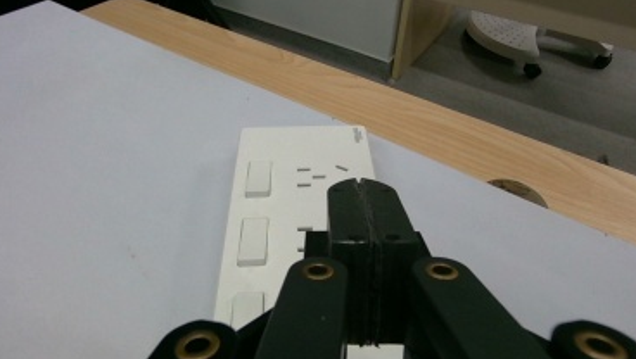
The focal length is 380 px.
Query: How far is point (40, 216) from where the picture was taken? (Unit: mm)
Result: Around 235 mm.
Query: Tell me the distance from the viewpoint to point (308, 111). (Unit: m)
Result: About 0.31 m from the camera.
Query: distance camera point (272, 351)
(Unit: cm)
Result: Point (272, 351) sits about 5 cm away.
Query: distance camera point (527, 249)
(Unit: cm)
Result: It's roughly 22 cm from the lens.
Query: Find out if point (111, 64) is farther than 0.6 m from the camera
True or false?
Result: false
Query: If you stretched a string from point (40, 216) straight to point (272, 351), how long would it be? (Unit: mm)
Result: Just about 247 mm.
